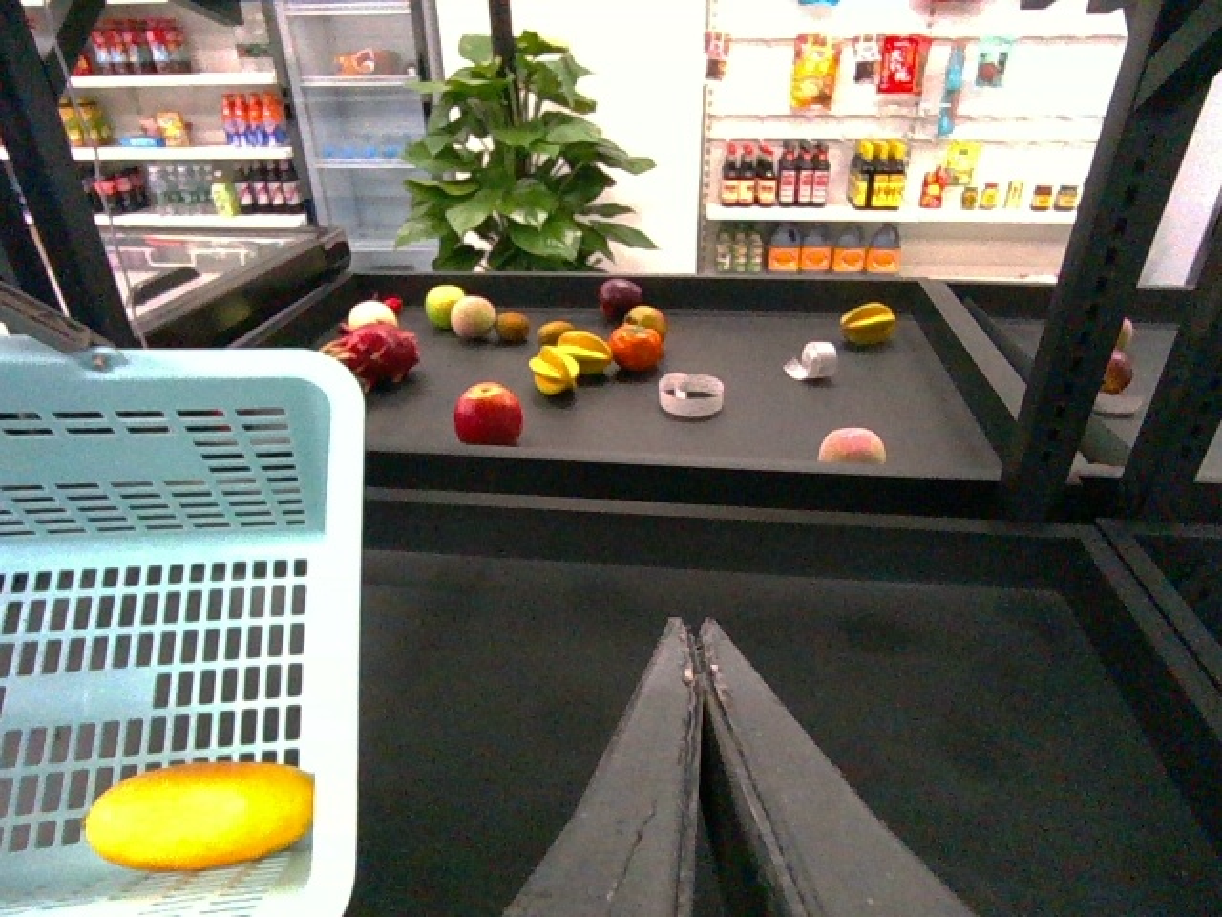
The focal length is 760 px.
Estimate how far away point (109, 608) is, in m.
0.511
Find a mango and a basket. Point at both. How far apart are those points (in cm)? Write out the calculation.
Mango: pixel (201, 816), depth ≈ 40.1 cm
Basket: pixel (174, 575), depth ≈ 52.6 cm
Offset across the image ≈ 14.0 cm
Depth offset = 52.6 − 40.1 = 12.5 cm
Total distance = √(offset across the image² + depth offset²) = √(14.0² + 12.5²) = 18.8 cm
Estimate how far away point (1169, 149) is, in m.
0.577
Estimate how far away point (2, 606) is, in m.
0.495
